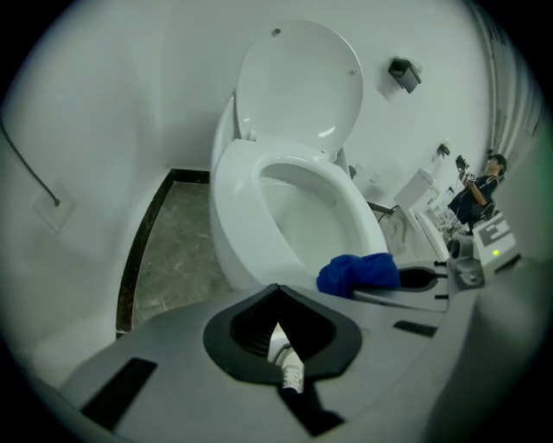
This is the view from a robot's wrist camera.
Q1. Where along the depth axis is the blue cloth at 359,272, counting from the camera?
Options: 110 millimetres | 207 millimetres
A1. 110 millimetres

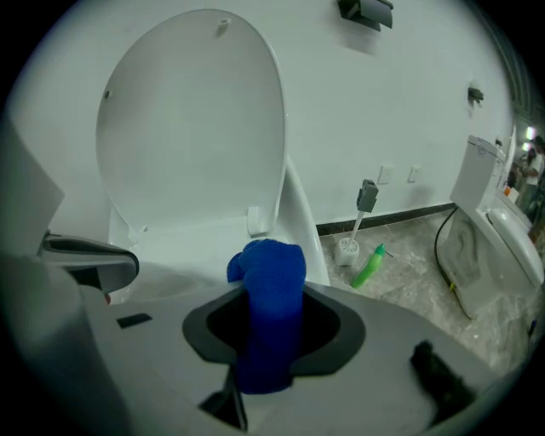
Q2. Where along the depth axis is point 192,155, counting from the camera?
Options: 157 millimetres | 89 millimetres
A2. 157 millimetres

